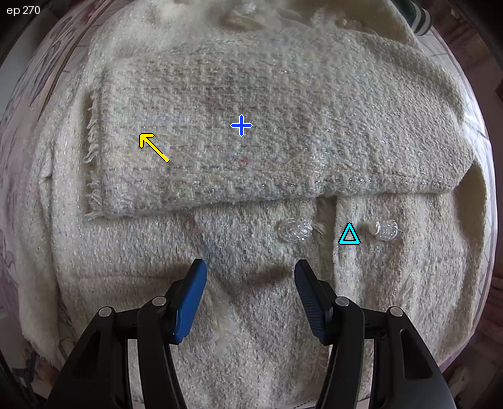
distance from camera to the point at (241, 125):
0.143 m
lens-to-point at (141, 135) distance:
0.138 m
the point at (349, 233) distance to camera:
0.144 m
